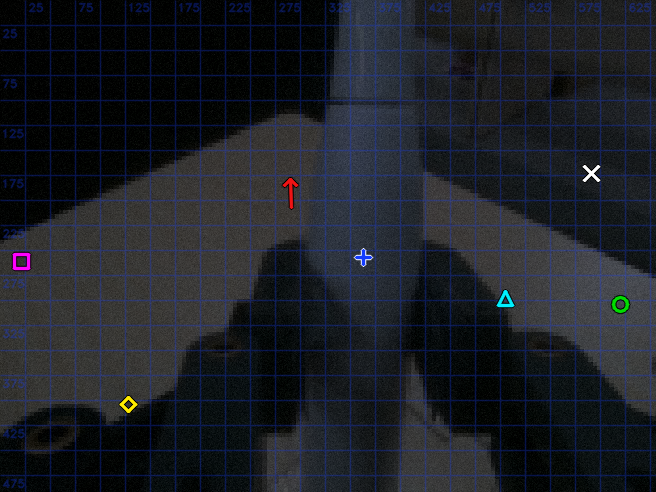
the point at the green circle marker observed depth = 37.7 centimetres
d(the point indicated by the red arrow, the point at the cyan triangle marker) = 27.2 centimetres
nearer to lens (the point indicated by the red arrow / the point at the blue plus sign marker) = The point at the blue plus sign marker
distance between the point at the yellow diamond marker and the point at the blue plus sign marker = 30.7 centimetres
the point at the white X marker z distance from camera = 159.2 centimetres
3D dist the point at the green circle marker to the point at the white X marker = 142.8 centimetres
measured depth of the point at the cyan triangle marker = 38.6 centimetres
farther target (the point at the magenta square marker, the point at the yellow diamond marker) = The point at the magenta square marker
